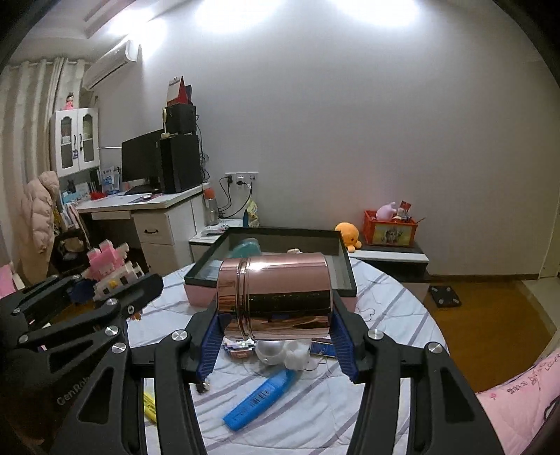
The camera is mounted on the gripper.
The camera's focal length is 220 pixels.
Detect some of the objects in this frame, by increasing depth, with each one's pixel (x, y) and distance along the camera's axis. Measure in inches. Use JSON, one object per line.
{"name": "blue tube", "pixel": [258, 401], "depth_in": 7.3}
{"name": "white cotton ball", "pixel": [297, 355], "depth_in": 8.5}
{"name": "pink and black box", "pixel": [200, 281], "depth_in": 13.0}
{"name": "orange plush toy", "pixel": [349, 232], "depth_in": 45.3}
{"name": "red storage box", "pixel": [395, 233], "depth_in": 46.0}
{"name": "black computer tower", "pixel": [179, 164], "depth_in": 46.9}
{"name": "black computer monitor", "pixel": [139, 161], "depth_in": 53.9}

